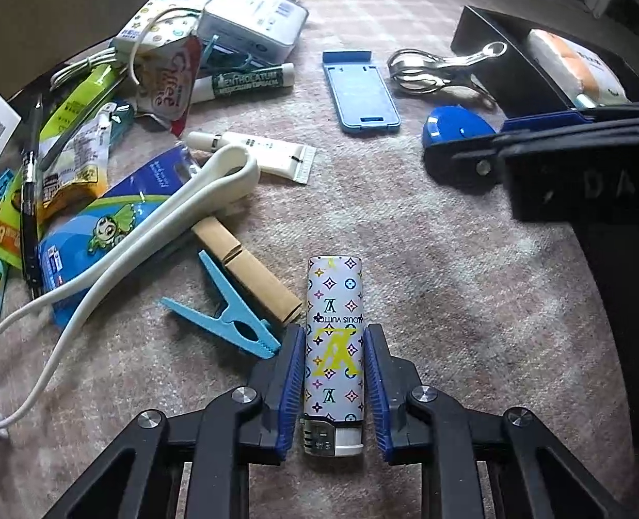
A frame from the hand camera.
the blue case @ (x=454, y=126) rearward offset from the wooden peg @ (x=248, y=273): 28mm
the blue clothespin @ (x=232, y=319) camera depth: 118mm
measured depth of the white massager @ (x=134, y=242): 125mm
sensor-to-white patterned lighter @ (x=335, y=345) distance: 113mm
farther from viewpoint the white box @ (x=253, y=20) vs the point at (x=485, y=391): The white box @ (x=253, y=20)
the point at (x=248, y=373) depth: 122mm
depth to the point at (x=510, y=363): 125mm
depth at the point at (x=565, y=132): 65mm
